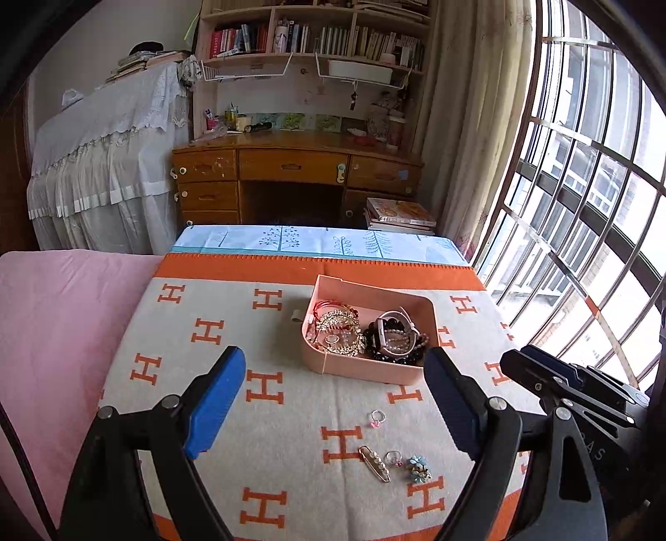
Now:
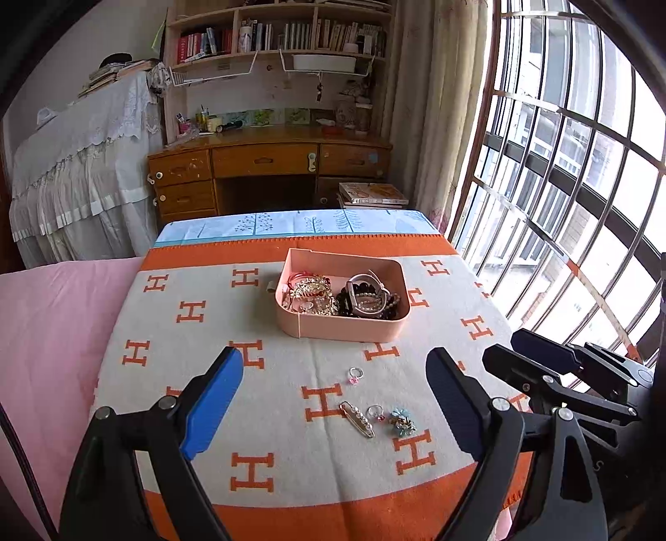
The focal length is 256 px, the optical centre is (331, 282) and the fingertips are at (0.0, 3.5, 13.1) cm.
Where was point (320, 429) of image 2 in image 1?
[336, 471]
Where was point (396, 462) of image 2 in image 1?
[407, 507]
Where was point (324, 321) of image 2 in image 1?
[351, 361]
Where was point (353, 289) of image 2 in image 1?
[382, 327]
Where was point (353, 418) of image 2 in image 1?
[370, 462]
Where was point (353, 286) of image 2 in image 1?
[382, 323]
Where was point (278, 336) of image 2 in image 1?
[300, 370]
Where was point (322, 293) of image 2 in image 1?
[349, 327]
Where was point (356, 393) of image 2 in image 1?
[376, 437]
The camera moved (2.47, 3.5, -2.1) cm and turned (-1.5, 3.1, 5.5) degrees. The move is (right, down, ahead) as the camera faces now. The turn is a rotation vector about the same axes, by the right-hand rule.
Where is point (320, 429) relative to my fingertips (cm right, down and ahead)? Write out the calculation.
Same point in image 1: (336, 471)
Lens distortion: too large to triangulate
Depth by eye ~ 24.2 cm
Right of the camera ~ -1.2 cm
Down from the camera ~ 15.8 cm
From the fingertips = (right, down, depth) - fingertips = (-1.2, 15.8, 24.2) - (0.0, 3.5, 13.1) = (-1.2, 12.3, 11.1) cm
Between the fingers? no
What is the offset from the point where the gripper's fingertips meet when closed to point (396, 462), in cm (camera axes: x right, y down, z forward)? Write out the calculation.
Same point in image 1: (407, 507)
Lens distortion: too large to triangulate
Depth by eye ~ 21.5 cm
Right of the camera ~ 6.8 cm
Down from the camera ~ 19.0 cm
From the fingertips = (right, down, depth) - fingertips = (6.8, 19.0, 21.5) - (0.0, 3.5, 13.1) = (6.8, 15.5, 8.4) cm
Between the fingers? no
